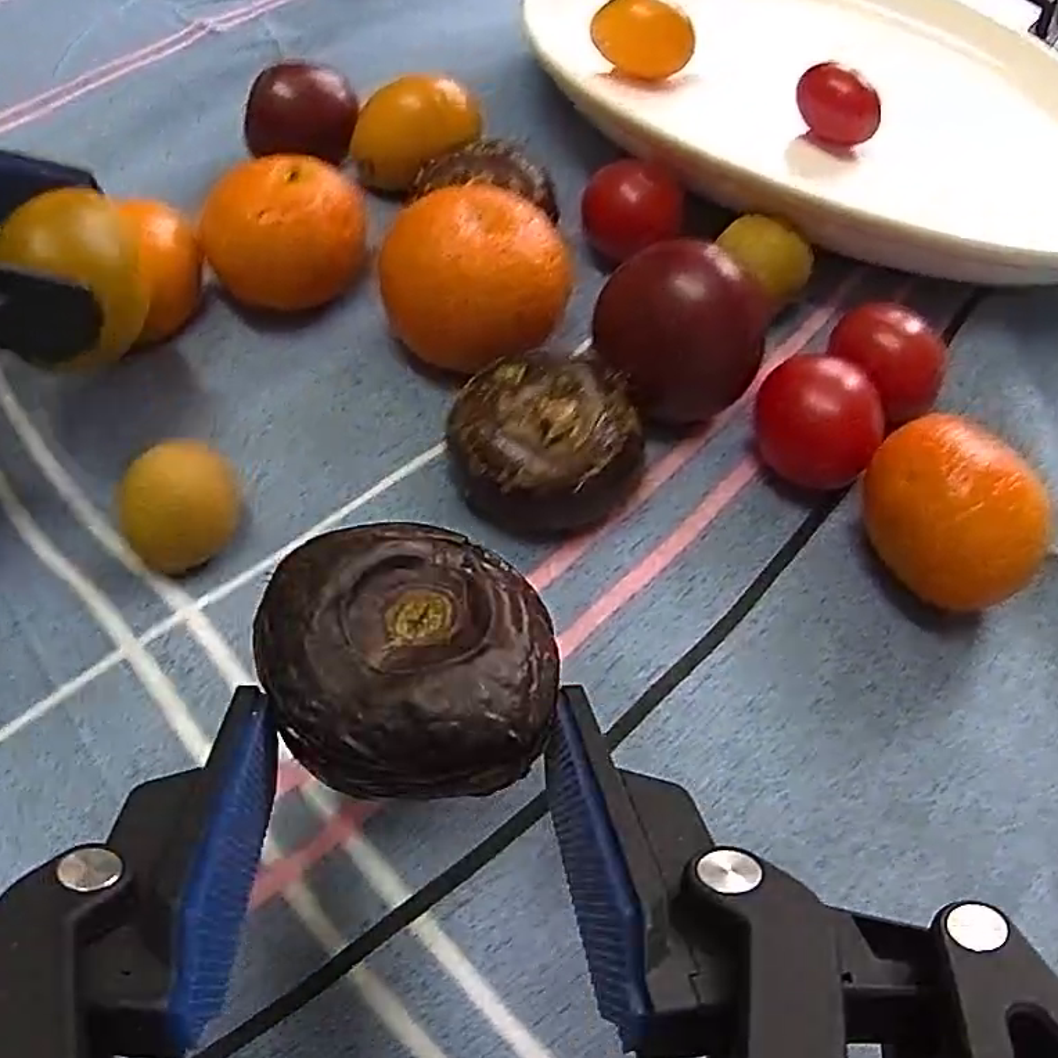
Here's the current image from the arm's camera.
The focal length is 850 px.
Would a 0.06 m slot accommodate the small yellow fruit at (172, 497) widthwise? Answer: yes
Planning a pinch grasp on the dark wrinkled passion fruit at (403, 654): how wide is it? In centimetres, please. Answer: 4.2 cm
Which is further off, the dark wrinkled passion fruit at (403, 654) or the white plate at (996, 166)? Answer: the white plate
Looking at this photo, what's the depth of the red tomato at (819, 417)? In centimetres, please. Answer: 16.4 cm
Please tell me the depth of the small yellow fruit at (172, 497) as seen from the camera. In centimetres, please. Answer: 16.3 cm
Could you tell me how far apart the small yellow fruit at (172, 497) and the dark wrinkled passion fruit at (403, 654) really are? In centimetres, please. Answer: 7.2 cm
